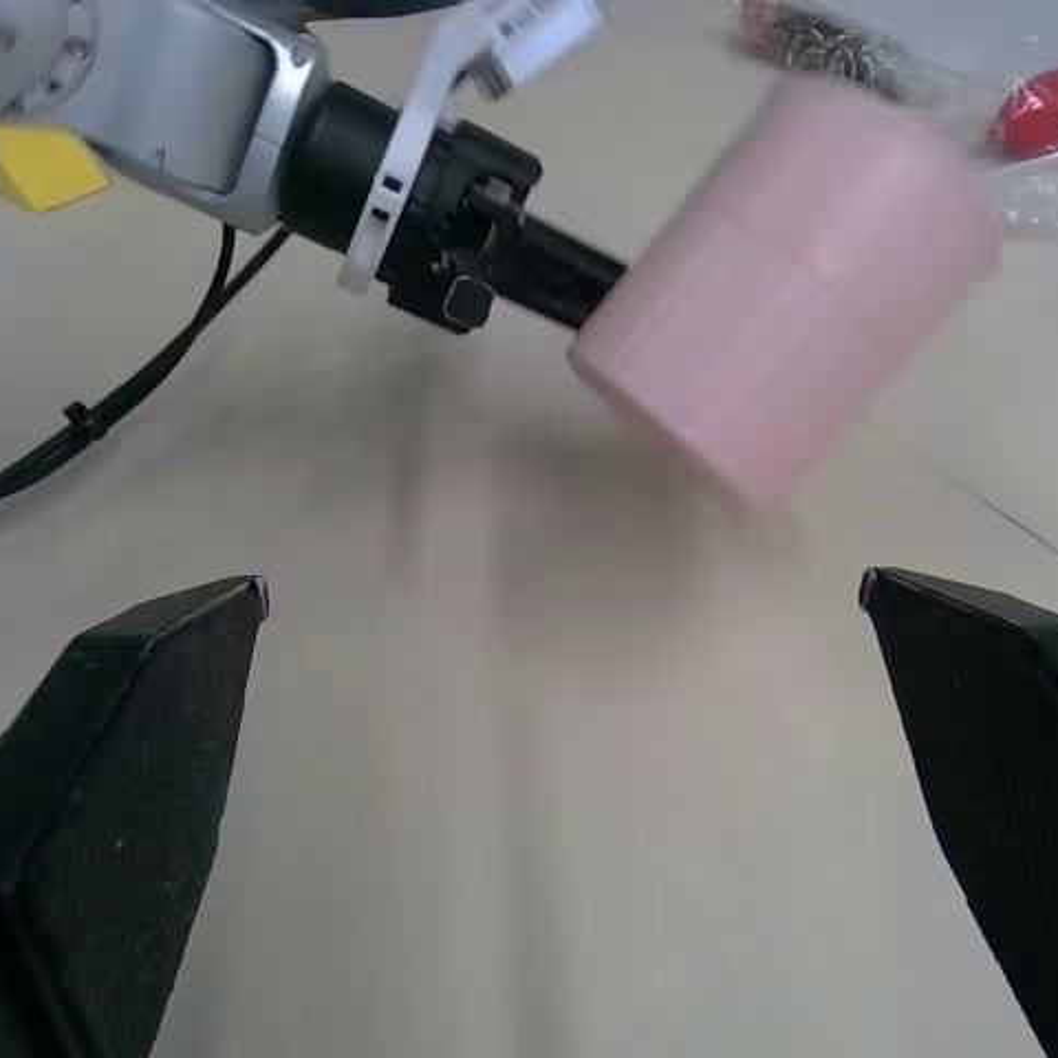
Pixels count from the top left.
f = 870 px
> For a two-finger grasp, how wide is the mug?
Maybe 9.3cm.
